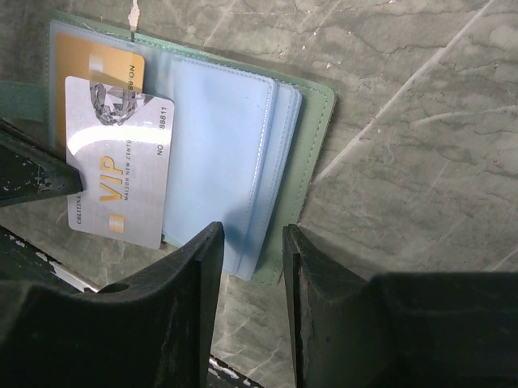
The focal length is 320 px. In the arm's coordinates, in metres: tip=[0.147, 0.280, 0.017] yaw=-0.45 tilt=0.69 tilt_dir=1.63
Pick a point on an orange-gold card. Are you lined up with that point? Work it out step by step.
Orange-gold card: pixel (82, 58)
Going straight down, the gripper lands at: (259, 227)
Gap right in the image ≈ -0.094 m
Gap up in the image ≈ 0.077 m
Image right, in the arm's axes = (cos(yaw), sin(yaw)) = (cos(-0.45), sin(-0.45)) = (0.900, -0.435)
Image up, in the arm's axes = (-sin(yaw), cos(yaw)) = (0.435, 0.900)
Move = gap right · image right + gap up · image up = -0.094 · (0.900, -0.435) + 0.077 · (0.435, 0.900) = (-0.051, 0.110) m
Goal = tip + move = (0.147, 0.280) + (-0.051, 0.110) = (0.096, 0.390) m
Distance to move = √((-0.051)² + 0.110²) = 0.121 m
Lined up (within 0.02 m)? 0.121 ≥ 0.02, so no
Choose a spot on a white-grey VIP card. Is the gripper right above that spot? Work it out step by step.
White-grey VIP card: pixel (119, 128)
Going straight down, the gripper lands at: (259, 227)
Gap right in the image ≈ -0.072 m
Gap up in the image ≈ 0.043 m
Image right, in the arm's axes = (cos(yaw), sin(yaw)) = (cos(-0.45), sin(-0.45)) = (0.900, -0.435)
Image up, in the arm's axes = (-sin(yaw), cos(yaw)) = (0.435, 0.900)
Move = gap right · image right + gap up · image up = -0.072 · (0.900, -0.435) + 0.043 · (0.435, 0.900) = (-0.046, 0.070) m
Goal = tip + move = (0.147, 0.280) + (-0.046, 0.070) = (0.101, 0.350) m
Distance to move = √((-0.046)² + 0.070²) = 0.084 m
Lined up (within 0.02 m)? 0.084 ≥ 0.02, so no
